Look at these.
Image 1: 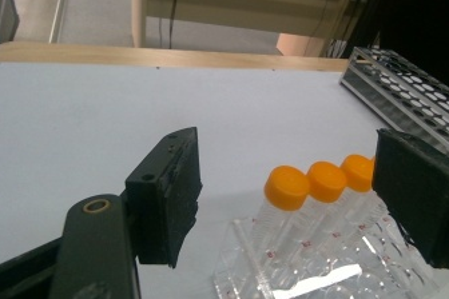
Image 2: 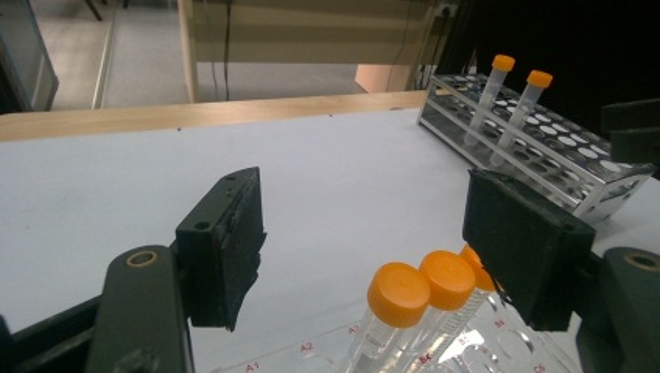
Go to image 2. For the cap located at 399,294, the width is two centimetres.
